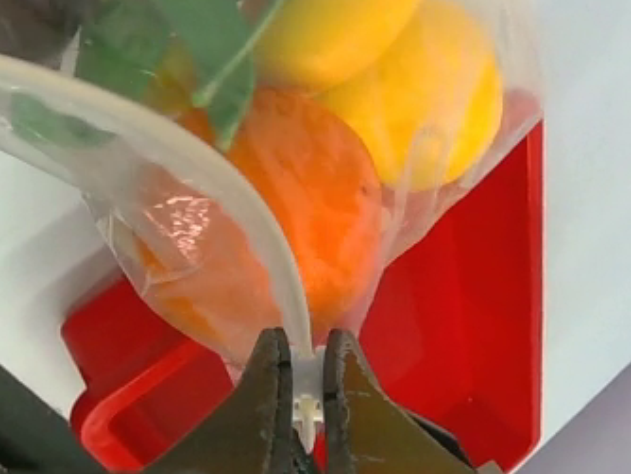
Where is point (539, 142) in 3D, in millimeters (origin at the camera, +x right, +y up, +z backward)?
(129, 54, -427)

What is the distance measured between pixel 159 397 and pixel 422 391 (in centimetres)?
29.9

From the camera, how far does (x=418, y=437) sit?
0.09m

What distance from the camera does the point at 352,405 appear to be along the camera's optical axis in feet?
0.34

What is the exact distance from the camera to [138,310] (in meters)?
0.36

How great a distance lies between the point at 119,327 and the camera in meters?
0.36

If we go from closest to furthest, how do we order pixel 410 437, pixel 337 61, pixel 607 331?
pixel 410 437, pixel 337 61, pixel 607 331

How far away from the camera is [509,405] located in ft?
2.23

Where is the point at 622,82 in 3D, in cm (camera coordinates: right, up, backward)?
(25.2, 12.7, -60.4)

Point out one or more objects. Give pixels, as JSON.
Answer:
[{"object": "yellow fruit", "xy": [443, 91]}]

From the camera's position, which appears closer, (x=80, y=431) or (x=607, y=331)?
(x=80, y=431)

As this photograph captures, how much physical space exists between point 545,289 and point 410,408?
0.18 m

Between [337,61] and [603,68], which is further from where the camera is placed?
[603,68]

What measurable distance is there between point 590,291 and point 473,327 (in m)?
0.23

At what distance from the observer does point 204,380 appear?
0.47 metres

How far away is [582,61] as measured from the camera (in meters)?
0.55

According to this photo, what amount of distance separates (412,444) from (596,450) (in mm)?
1052

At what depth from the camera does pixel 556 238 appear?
67.9 centimetres
